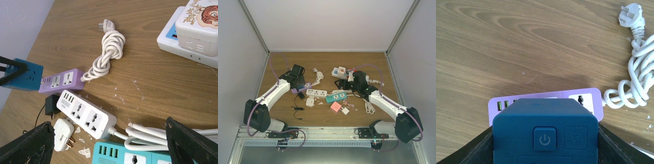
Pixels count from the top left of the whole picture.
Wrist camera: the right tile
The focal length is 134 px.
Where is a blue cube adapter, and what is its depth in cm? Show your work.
Position in the image: (544, 133)
Edge pixels: (492, 131), (598, 131)
Apparent size = 598 - 492 = 106 px
Real size ≈ 5.7 cm
Depth = focal length * real size / apparent size = 134 * 5.7 / 106 = 7.2 cm
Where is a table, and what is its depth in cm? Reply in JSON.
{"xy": [504, 41], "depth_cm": 21.7}
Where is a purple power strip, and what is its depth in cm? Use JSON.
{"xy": [580, 99], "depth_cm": 18.8}
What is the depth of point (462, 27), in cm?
21.4
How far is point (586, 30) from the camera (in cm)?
22.9
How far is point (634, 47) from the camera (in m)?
0.219
